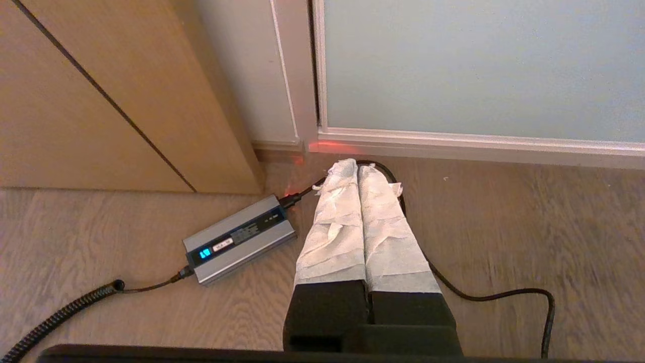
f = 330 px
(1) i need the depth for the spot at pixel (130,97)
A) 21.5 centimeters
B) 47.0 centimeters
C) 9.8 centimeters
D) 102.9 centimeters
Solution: B) 47.0 centimeters
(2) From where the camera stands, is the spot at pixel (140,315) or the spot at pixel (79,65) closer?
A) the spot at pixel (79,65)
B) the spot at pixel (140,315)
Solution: A) the spot at pixel (79,65)
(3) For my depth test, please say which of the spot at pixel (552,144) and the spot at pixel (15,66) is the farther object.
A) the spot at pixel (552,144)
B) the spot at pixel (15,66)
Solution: A) the spot at pixel (552,144)
